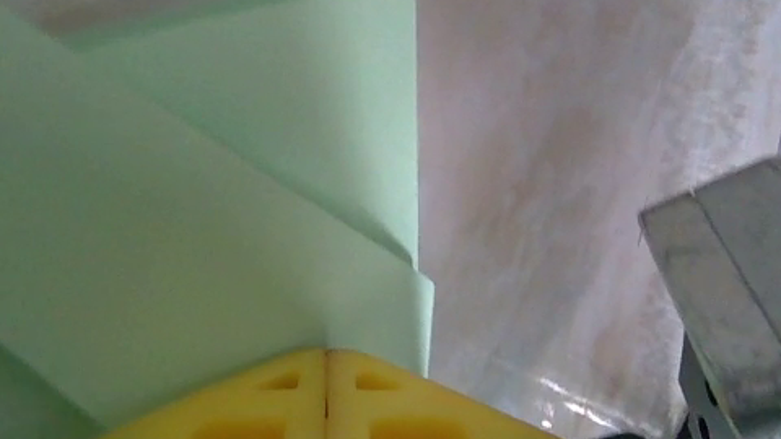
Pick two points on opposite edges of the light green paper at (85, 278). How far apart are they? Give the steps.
Actual size ≈ 3.0 cm
Opposite edges: (31, 365), (183, 124)
Size in the image = sqrt((183 - 31)^2 + (365 - 124)^2) = 285 px
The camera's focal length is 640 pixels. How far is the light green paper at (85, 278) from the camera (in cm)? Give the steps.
Depth = focal length * actual size / size in the image = 640 * 3.0 / 285 = 6.7 cm
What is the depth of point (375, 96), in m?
0.102
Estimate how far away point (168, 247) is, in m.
0.076
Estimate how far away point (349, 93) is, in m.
0.097
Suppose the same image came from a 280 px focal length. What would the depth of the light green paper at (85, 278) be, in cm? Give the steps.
Depth = focal length * actual size / size in the image = 280 * 3.0 / 285 = 2.9 cm
